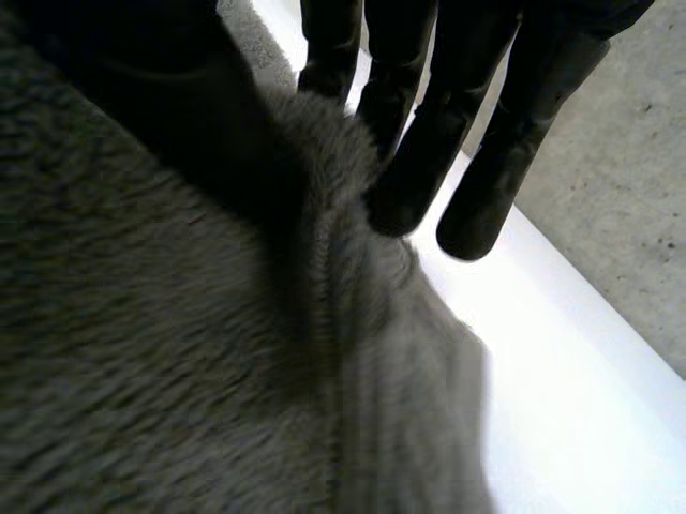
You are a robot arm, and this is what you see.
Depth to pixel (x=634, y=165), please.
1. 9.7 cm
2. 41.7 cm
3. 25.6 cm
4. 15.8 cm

2. 41.7 cm

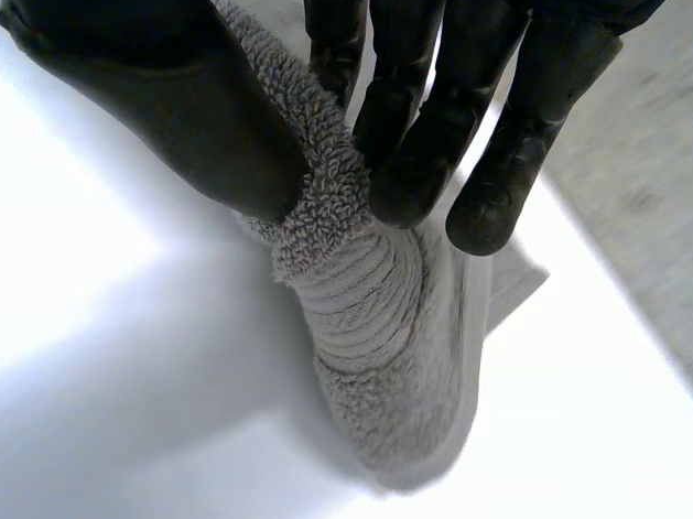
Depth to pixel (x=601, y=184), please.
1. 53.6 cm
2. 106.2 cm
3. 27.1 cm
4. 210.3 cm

1. 53.6 cm

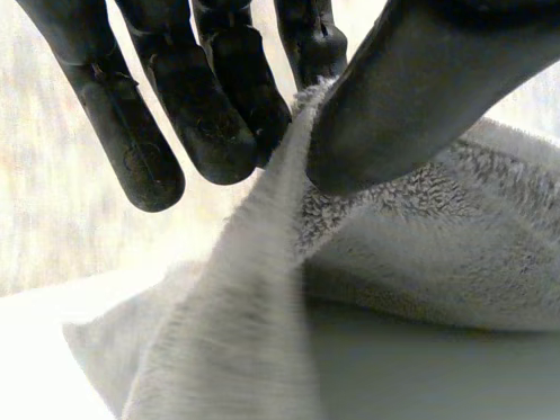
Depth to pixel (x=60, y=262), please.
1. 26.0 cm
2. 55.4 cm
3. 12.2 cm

2. 55.4 cm

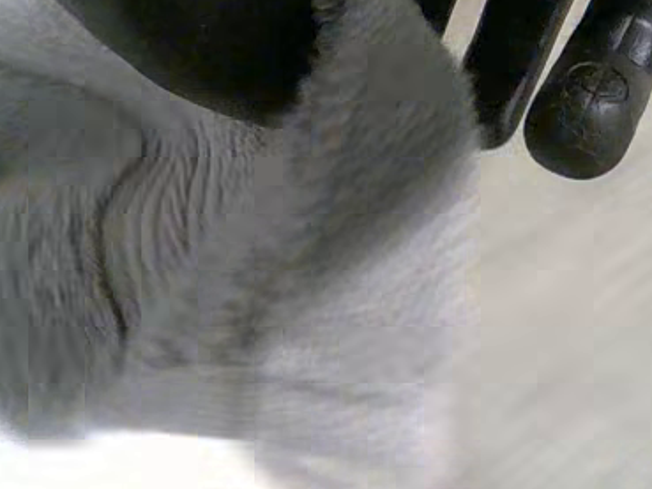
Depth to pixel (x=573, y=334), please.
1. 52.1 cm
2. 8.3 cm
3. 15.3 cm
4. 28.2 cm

1. 52.1 cm

